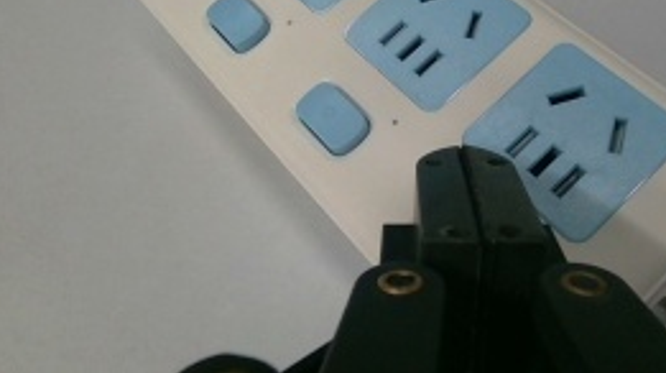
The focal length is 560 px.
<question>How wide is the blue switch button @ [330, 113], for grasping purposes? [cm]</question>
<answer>Somewhere near 1.1 centimetres.</answer>
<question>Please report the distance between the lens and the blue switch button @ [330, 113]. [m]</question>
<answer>About 0.129 metres from the camera.</answer>
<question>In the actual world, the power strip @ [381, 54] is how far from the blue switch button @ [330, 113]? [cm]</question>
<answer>Estimated: 1.9 centimetres.</answer>
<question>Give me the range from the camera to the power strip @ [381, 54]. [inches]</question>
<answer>Depth: 5.2 inches.</answer>
